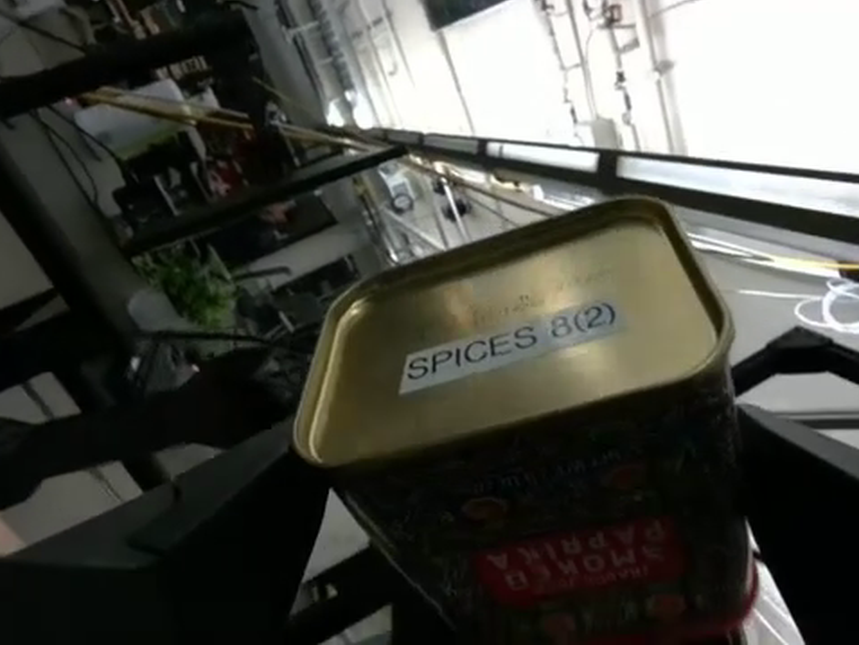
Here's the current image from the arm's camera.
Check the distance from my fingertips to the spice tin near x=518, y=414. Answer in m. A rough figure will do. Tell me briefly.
The spice tin near x=518, y=414 lies roughly 0.03 m from the fingertips.
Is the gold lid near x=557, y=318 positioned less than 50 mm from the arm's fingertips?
Yes.
